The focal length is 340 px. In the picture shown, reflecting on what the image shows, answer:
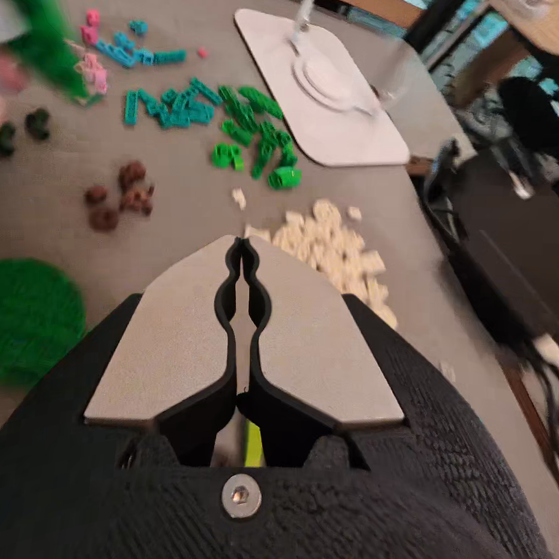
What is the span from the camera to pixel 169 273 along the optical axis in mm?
101

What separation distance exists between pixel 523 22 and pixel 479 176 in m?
0.197

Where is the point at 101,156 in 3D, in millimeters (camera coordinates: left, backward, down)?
(124, -218, -85)

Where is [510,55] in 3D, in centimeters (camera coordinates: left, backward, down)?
(-144.1, -223.9, -142.9)

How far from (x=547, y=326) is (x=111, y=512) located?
354 millimetres

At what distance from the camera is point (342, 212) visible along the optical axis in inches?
12.50

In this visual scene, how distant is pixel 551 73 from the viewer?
54.72 inches

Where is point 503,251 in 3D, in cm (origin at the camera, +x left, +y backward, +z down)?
(-25.0, -41.3, -3.4)

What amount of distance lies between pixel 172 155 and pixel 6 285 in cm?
14.7

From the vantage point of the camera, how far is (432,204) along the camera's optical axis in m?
0.417

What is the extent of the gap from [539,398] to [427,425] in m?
0.352

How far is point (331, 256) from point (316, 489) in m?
0.229

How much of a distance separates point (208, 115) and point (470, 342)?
12.01 inches

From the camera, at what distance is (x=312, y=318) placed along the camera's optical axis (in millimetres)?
89

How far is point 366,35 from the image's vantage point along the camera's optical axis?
51.2cm

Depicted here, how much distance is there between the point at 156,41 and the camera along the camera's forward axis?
0.949 feet

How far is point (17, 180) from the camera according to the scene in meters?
0.185

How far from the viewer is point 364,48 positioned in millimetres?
490
